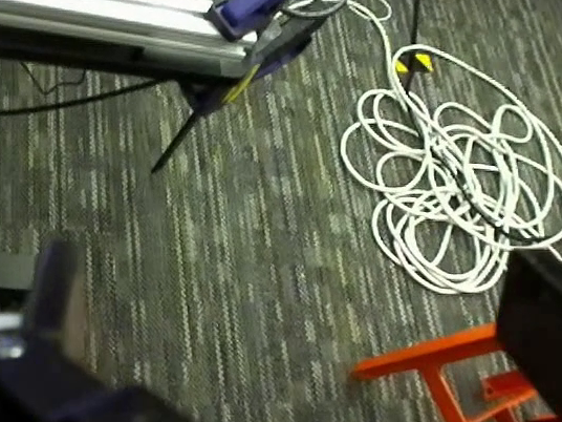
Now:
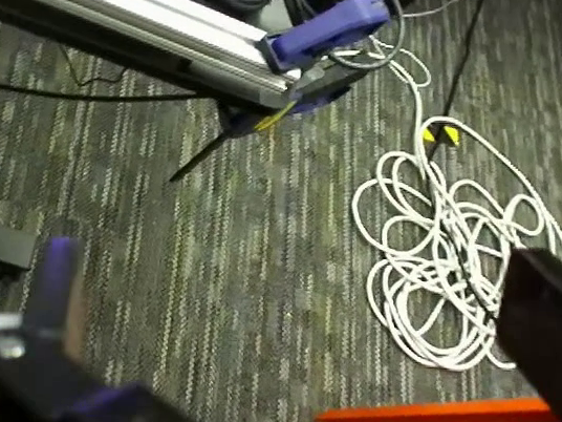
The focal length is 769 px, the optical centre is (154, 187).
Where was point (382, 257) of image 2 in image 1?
[381, 198]
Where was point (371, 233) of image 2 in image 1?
[366, 176]
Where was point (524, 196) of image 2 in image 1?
[508, 106]
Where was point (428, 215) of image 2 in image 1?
[417, 146]
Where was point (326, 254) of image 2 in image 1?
[326, 207]
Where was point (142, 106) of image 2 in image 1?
[112, 101]
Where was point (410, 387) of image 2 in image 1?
[437, 319]
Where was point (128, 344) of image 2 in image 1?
[151, 342]
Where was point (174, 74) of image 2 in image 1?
[128, 64]
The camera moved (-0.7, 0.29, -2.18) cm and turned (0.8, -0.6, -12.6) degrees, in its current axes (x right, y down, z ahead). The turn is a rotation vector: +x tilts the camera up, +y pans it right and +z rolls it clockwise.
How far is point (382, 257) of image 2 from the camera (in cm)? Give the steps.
Match in image 1: (381, 198)
Lens distortion: small
Corrected for the turn = (381, 198) rotated by (-0.8, 0.6, 12.6) degrees = (381, 259)
Shift in y = 259 - 257 = 2 px, too small to triangulate
Estimated depth ≈ 168.2 cm
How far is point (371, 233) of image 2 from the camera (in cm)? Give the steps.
Match in image 1: (366, 176)
Lens distortion: small
Corrected for the turn = (366, 176) rotated by (-0.8, 0.6, 12.6) degrees = (371, 234)
Shift in y = 234 - 233 = 1 px, too small to triangulate
Estimated depth ≈ 170.1 cm
